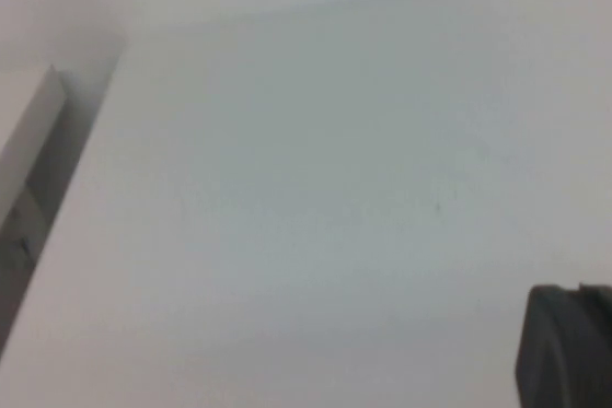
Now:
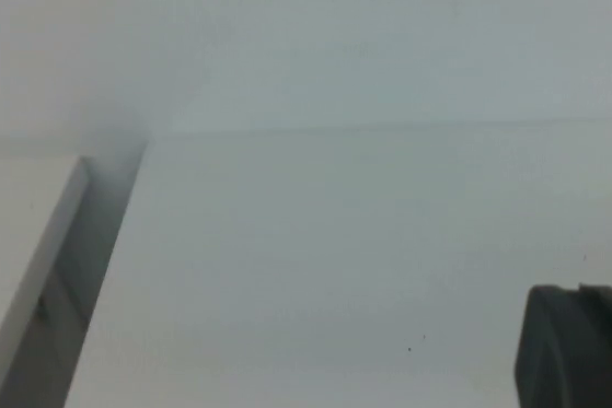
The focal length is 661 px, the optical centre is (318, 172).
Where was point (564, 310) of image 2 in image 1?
on the gripper
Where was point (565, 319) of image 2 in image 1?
on the gripper
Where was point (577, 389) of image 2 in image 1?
on the gripper
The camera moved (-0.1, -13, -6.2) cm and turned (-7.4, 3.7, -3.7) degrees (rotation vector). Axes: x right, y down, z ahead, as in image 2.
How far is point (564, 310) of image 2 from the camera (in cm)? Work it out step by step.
Same point in image 1: it moves with the camera, so can't triangulate
Estimated depth ≈ 10.1 cm
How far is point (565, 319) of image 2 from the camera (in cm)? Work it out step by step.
Same point in image 1: it moves with the camera, so can't triangulate
Estimated depth ≈ 9.8 cm
